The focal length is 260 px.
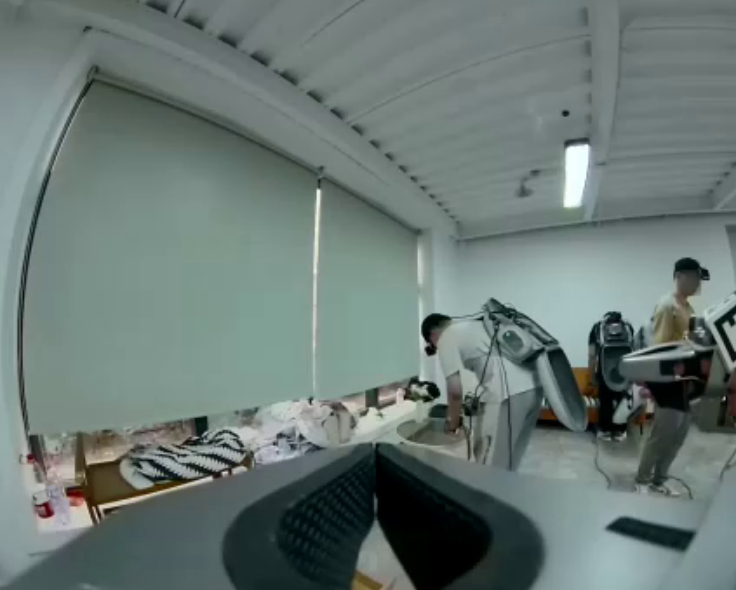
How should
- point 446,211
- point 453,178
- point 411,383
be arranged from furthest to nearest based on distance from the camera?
point 446,211 > point 411,383 > point 453,178

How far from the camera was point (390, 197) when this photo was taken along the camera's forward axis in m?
2.646

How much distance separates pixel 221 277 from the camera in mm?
1419

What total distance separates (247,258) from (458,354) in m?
1.372

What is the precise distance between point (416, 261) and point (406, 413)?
1.830m

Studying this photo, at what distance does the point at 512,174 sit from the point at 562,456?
2908 millimetres

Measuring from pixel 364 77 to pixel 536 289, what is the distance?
10.470 feet

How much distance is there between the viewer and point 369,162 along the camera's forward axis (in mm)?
2184

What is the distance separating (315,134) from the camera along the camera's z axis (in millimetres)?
1790

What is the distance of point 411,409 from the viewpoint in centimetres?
260.3

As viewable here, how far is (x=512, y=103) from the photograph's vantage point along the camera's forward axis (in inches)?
63.08

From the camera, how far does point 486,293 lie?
11.937 feet

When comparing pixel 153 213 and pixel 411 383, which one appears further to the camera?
pixel 411 383

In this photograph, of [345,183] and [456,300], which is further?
[456,300]

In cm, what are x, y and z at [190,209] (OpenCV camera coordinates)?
(-98.3, -48.9, 129.2)

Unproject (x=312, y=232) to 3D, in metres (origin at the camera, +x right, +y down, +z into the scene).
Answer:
(-0.427, -0.485, 1.992)

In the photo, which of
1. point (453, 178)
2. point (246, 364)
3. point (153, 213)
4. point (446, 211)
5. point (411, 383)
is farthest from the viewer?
point (446, 211)

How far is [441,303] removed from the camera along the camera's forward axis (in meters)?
3.303

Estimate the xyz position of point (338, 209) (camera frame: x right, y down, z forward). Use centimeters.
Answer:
(-25.6, -74.1, 223.8)

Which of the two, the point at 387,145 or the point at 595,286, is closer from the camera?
the point at 387,145

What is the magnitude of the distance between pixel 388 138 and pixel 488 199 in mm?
1620

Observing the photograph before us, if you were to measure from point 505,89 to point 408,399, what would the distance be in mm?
3053

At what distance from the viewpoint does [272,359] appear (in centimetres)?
163.0
